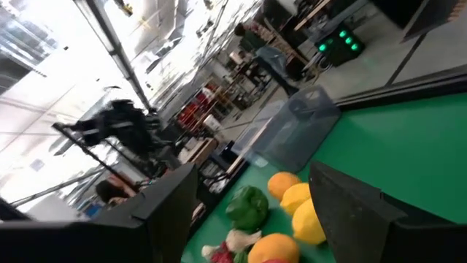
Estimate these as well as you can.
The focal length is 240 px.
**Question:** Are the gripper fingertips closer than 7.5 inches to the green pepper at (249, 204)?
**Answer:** No

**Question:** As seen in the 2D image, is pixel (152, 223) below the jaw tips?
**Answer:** Yes

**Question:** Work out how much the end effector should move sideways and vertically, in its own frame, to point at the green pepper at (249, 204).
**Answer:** Right: 0.9 inches, down: 9.6 inches

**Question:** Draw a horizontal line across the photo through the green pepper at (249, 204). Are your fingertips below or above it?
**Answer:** Above

